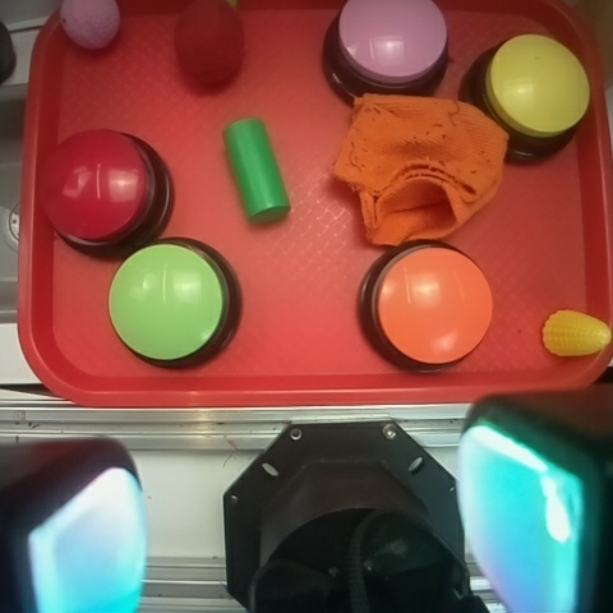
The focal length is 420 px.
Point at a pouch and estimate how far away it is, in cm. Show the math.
Location: (418, 166)
Edges: (334, 165), (500, 179)
Size in pixels = √((500 - 334)² + (179 - 165)²) = 167 px
Physical size ≈ 10.9 cm
Depth = focal length × physical size / size in pixels = 420 × 10.9 / 167 = 27.4 cm
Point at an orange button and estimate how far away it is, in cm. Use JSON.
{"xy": [431, 304], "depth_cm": 25.5}
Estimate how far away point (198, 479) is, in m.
0.282
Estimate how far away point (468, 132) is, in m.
0.273
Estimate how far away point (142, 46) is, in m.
0.293
